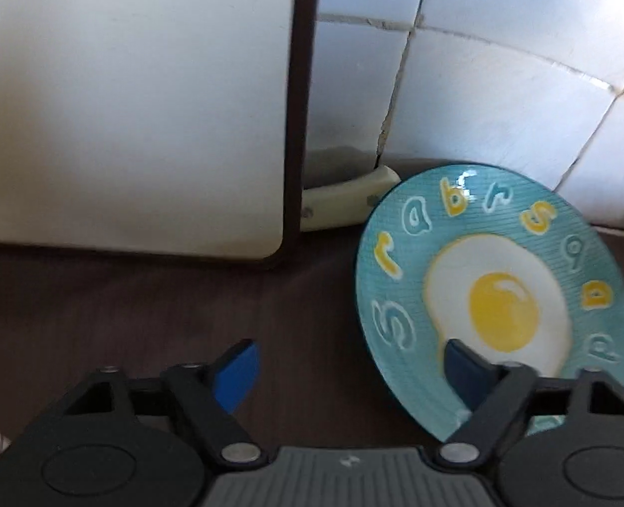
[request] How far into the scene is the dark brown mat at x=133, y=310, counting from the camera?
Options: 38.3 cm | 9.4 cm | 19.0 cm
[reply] 19.0 cm
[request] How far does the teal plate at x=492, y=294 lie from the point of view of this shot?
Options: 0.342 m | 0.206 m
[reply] 0.206 m
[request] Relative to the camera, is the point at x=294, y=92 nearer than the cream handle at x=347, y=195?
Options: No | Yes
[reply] Yes
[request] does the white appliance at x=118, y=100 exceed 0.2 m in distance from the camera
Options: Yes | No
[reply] No
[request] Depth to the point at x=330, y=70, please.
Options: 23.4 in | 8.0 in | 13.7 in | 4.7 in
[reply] 8.0 in
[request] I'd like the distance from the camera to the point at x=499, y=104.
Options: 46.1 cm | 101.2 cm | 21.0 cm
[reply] 21.0 cm
